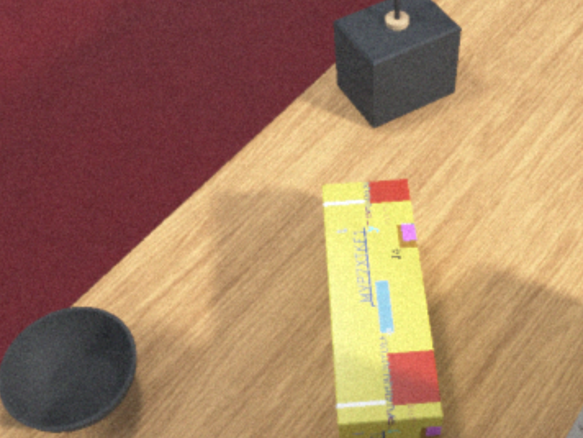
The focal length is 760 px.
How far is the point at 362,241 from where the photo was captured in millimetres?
538

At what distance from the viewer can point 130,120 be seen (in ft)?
5.311

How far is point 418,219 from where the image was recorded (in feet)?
2.066

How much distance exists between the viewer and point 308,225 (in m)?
0.636

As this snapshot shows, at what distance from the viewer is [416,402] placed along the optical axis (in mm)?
460

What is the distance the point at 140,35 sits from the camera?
5.855 feet

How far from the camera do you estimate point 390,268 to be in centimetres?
52.2

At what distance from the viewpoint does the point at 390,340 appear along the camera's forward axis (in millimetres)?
488
